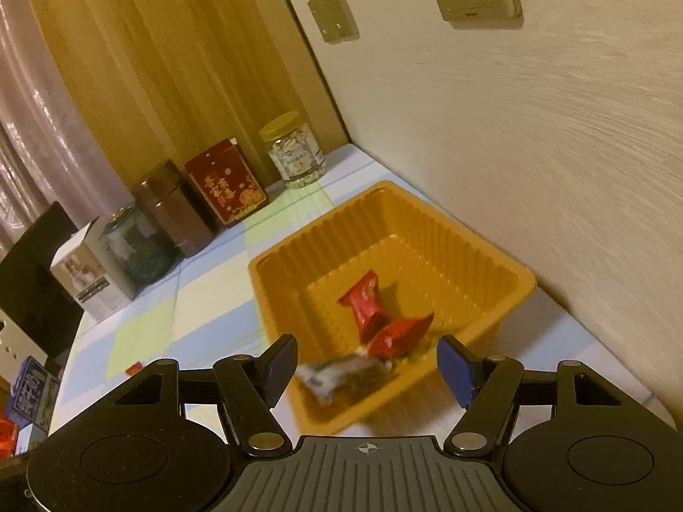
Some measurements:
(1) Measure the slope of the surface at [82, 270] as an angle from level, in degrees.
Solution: 90 deg
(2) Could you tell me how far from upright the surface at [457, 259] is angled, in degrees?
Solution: 12 deg
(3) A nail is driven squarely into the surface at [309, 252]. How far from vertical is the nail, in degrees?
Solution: 75 deg
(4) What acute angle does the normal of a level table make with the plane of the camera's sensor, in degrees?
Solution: 35 deg
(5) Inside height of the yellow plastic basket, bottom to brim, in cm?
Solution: 6.6 centimeters
